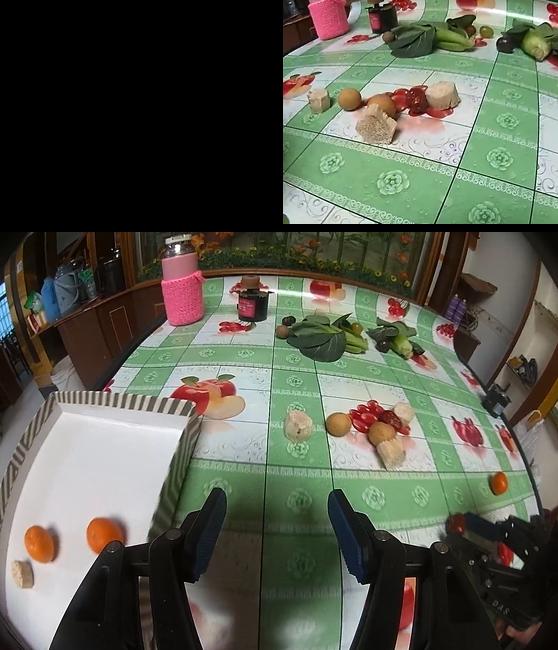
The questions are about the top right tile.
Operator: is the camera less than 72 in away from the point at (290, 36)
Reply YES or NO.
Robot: YES
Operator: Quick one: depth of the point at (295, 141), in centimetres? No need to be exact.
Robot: 21 cm
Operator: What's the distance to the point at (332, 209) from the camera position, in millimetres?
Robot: 140 mm
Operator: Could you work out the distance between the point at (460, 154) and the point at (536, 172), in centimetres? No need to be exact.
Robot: 6 cm
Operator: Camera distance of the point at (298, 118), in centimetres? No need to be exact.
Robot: 24 cm
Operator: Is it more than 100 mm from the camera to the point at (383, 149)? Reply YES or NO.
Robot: YES
